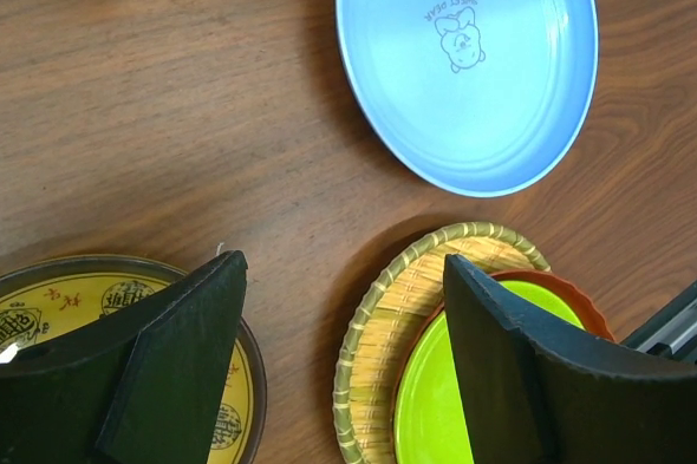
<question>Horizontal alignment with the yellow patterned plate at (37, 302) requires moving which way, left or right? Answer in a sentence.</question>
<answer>To line up with the yellow patterned plate at (37, 302), the gripper must shift left.</answer>
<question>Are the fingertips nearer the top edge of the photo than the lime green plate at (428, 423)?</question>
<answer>Yes.</answer>
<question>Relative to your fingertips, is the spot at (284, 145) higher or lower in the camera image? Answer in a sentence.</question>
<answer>In the camera image, the spot at (284, 145) appears higher than the fingertips.</answer>
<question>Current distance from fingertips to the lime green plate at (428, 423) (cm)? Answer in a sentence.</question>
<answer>The gap between the jaw tips and the lime green plate at (428, 423) is about 16.5 centimeters.</answer>
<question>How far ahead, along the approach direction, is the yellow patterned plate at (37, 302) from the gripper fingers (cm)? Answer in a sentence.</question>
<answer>Along the tool axis, the yellow patterned plate at (37, 302) sits beyond the tool tip by 1.0 centimeters.</answer>
